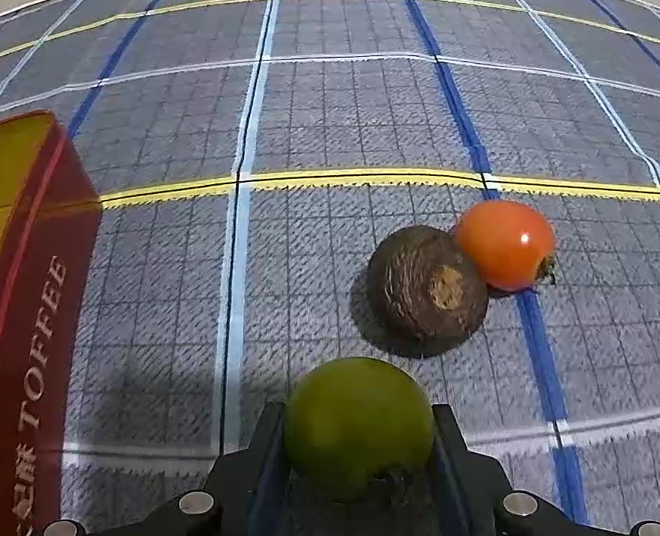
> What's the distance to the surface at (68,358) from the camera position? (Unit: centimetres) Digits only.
14.0
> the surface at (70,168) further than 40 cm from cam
No.
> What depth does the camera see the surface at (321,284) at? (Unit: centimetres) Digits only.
16.0
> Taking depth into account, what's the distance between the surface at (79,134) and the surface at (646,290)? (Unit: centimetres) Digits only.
28.4
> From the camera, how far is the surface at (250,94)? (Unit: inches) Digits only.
9.0
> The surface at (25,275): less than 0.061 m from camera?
No.
